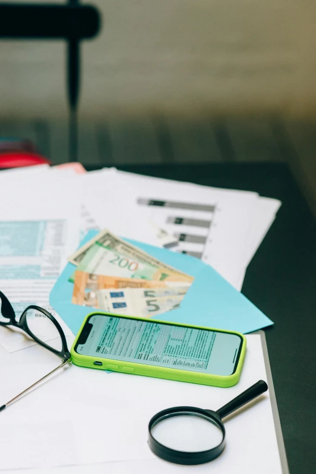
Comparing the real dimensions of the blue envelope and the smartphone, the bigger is the blue envelope.
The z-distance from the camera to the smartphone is 766 mm.
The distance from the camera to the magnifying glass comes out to 697 mm.
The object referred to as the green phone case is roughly 142 mm long.
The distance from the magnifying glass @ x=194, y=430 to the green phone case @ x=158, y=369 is 70 mm.
